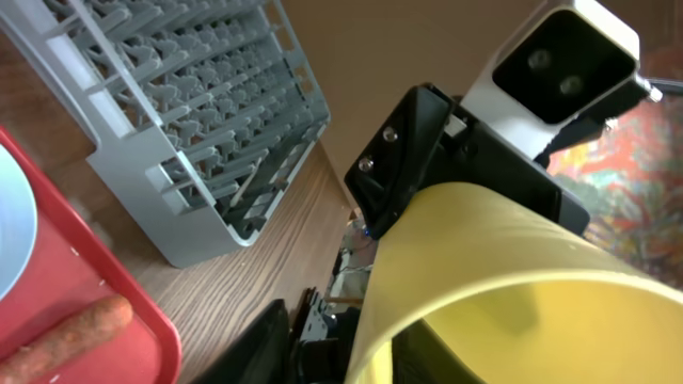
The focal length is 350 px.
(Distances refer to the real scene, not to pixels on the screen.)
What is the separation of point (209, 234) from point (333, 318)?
0.372 m

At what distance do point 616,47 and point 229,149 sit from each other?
1.614 feet

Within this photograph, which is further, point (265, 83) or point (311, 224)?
point (311, 224)

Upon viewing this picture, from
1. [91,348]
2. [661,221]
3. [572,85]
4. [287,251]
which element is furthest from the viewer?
[661,221]

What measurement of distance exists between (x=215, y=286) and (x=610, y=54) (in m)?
0.471

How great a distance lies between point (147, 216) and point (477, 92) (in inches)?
14.05

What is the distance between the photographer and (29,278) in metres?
0.285

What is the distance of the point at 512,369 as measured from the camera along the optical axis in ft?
0.370

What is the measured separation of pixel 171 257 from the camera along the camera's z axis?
0.408 m

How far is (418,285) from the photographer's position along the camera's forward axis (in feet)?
0.228

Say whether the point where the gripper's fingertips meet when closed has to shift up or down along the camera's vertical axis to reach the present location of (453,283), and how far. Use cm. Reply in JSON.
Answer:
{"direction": "up", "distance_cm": 1.7}

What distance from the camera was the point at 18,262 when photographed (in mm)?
266

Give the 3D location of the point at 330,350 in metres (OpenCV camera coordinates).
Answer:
(-0.018, 0.251, 0.551)

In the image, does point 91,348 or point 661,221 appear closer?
point 91,348

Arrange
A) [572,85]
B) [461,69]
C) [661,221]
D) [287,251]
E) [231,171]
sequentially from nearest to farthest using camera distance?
[572,85]
[231,171]
[287,251]
[461,69]
[661,221]

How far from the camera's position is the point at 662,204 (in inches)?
77.53

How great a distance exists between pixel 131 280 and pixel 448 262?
0.371m

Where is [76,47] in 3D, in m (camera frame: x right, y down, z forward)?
(-0.238, -0.131, 0.307)

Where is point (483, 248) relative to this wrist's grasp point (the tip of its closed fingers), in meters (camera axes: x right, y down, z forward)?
(0.031, -0.022, -0.023)

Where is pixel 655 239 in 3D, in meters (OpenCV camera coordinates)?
(1.877, 0.277, 2.046)

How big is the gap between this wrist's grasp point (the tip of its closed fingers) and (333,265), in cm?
73.2

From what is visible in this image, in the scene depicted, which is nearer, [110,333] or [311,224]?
[110,333]

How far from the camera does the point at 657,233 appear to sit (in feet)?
6.661

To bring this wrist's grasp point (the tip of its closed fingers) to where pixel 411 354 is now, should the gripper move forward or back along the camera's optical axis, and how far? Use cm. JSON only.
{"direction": "back", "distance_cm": 2.7}

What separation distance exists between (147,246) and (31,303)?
12.1 centimetres

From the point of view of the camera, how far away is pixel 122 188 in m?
0.367

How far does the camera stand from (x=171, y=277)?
0.411 meters
